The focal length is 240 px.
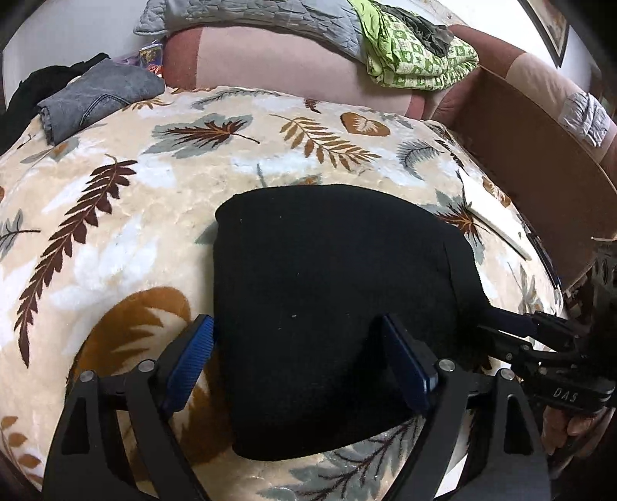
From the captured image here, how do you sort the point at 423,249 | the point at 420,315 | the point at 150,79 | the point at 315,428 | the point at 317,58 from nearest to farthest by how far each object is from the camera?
the point at 315,428 → the point at 420,315 → the point at 423,249 → the point at 150,79 → the point at 317,58

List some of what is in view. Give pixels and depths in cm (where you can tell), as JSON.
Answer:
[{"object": "black pants", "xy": [331, 309], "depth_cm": 11.9}, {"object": "pink cushion", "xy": [285, 69], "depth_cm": 45.3}, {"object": "green patterned cloth", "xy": [417, 58]}, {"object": "folded grey garment", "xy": [96, 95]}, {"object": "leaf-patterned blanket", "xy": [162, 207], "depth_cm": 18.2}]

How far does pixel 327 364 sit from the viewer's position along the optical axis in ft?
0.343

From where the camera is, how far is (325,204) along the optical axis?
150mm

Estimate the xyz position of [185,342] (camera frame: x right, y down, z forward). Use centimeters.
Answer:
(-4.6, 3.7, 8.6)

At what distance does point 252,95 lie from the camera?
39.6 cm

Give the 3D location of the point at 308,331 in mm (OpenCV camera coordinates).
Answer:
(6, 39, 112)

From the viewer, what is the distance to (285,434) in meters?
0.087

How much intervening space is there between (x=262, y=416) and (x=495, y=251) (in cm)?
38.6

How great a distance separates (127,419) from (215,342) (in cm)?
7.7

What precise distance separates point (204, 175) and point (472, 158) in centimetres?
75.7

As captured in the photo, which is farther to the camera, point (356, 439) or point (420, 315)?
point (420, 315)

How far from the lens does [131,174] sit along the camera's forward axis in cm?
19.5

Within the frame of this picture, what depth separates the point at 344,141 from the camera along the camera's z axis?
0.338 meters

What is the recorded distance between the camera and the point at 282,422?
8.9 centimetres

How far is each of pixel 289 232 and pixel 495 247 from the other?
356 mm

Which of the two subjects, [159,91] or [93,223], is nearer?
[93,223]

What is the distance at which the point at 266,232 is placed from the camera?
0.137 m
